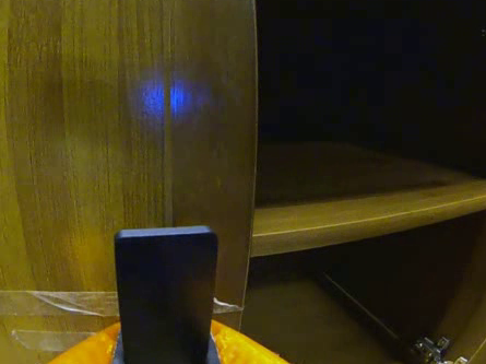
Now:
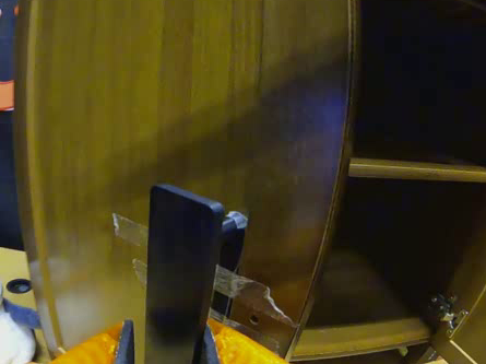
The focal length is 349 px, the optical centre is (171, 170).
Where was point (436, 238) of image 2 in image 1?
[415, 268]
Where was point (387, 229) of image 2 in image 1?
[342, 251]
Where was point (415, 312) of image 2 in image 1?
[397, 359]
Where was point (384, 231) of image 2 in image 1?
[339, 254]
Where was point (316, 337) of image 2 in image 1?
out of view
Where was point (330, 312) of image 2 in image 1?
out of view
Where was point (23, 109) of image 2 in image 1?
out of view
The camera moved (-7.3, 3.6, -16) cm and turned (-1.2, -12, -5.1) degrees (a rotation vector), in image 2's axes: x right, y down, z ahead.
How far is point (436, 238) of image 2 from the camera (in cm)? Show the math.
Match in image 1: (415, 268)
Lens distortion: too large to triangulate
Estimated depth ≈ 43.2 cm
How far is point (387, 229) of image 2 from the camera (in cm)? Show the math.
Match in image 1: (342, 251)
Lens distortion: too large to triangulate
Estimated depth ≈ 60.6 cm
